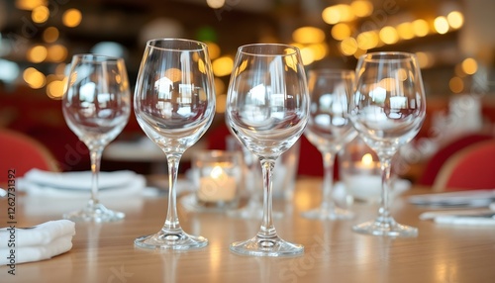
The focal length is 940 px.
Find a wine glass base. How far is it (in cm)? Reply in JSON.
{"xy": [266, 247], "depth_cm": 89.1}
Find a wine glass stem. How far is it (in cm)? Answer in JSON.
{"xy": [267, 201], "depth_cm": 90.1}
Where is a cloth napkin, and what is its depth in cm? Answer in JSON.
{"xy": [80, 184], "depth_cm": 131.1}
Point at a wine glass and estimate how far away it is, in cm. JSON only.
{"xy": [267, 125], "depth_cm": 89.1}
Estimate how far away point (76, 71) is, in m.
1.117
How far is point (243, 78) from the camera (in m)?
0.899
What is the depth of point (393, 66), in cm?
105.4
